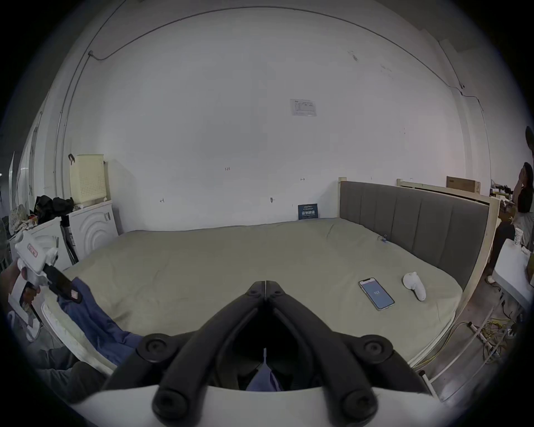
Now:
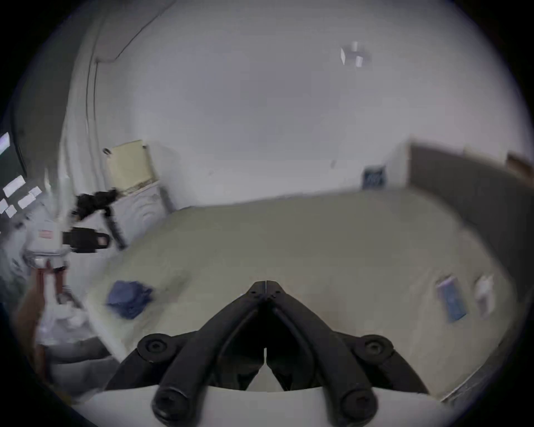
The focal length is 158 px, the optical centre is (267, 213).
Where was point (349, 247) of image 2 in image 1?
[281, 264]
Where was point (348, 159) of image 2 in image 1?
[285, 192]
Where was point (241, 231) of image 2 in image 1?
[187, 253]
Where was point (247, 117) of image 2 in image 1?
[200, 150]
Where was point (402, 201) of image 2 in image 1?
[334, 227]
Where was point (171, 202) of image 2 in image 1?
[121, 224]
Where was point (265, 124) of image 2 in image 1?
[215, 159]
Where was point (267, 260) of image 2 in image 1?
[210, 276]
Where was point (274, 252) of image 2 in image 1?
[215, 270]
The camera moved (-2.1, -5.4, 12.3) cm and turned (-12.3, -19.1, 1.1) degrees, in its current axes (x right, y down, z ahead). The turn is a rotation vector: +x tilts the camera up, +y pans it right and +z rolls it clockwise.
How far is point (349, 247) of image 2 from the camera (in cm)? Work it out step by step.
In image 1: (281, 264)
Lens distortion: too large to triangulate
Depth ≈ 58.8 cm
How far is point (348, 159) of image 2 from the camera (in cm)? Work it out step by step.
In image 1: (285, 192)
Lens distortion: too large to triangulate
Depth ≈ 99.6 cm
